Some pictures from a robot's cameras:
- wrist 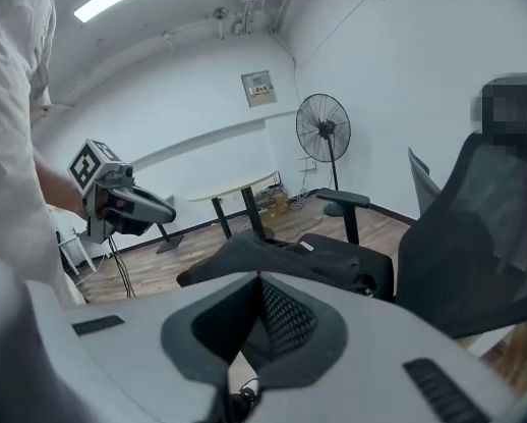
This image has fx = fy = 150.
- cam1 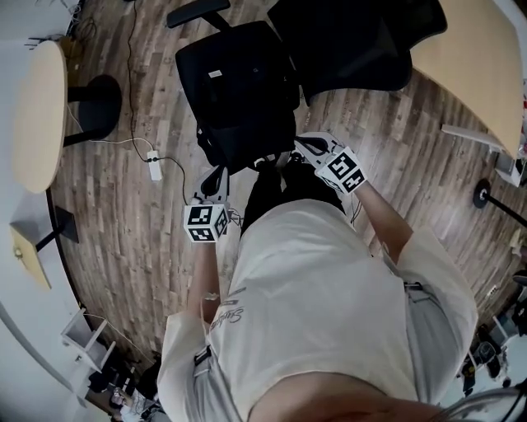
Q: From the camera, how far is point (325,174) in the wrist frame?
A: 8.0 feet
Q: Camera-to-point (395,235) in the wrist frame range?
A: 3.9 feet
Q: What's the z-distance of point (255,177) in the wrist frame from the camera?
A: 4.5 feet
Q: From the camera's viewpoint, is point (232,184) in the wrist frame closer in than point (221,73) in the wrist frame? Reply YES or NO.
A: YES
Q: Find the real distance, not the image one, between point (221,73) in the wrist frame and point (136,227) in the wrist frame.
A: 8.7 feet
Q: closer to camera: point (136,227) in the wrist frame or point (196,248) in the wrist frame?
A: Point (136,227) in the wrist frame
